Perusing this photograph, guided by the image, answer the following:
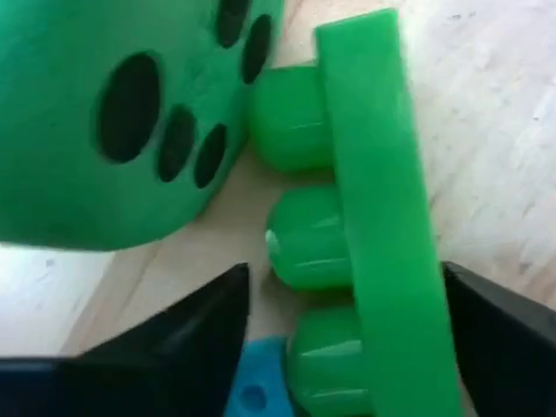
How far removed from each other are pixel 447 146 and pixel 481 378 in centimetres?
6.4

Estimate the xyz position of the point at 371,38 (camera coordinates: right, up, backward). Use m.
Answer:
(0.020, 0.036, -0.077)

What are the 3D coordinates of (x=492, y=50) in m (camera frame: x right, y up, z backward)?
(0.065, 0.048, -0.107)

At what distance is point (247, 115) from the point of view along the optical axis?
99 millimetres

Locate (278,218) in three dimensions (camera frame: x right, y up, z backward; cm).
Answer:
(0.0, -0.2, -8.8)

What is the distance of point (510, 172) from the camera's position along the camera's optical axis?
0.105 m

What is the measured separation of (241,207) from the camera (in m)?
0.116

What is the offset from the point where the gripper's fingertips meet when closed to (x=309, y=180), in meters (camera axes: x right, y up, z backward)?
(-0.010, 0.029, -0.005)

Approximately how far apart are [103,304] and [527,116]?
14.1cm

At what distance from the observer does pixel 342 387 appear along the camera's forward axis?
83mm

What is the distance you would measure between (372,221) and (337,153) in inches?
0.63

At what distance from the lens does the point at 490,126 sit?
107 millimetres

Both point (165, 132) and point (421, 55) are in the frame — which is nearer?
point (165, 132)

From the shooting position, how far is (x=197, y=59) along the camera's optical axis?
6.5cm

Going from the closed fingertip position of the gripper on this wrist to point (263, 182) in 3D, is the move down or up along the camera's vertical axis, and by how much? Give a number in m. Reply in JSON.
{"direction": "up", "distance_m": 0.028}

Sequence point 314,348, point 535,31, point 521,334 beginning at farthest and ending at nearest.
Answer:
point 535,31, point 314,348, point 521,334

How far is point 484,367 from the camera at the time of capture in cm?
7.7

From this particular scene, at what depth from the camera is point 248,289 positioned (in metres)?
0.104

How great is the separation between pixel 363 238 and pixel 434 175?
4.6cm

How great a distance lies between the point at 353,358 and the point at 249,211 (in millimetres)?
53

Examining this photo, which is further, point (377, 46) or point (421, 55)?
point (421, 55)

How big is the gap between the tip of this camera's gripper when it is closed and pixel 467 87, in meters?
0.068

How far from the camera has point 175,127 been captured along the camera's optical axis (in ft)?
0.225

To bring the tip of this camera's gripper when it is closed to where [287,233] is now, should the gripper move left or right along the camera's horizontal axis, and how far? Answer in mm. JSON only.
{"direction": "left", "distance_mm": 17}

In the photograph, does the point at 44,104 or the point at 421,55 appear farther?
the point at 421,55

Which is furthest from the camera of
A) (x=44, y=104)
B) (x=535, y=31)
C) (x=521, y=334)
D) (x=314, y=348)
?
(x=535, y=31)

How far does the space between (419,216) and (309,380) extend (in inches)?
1.78
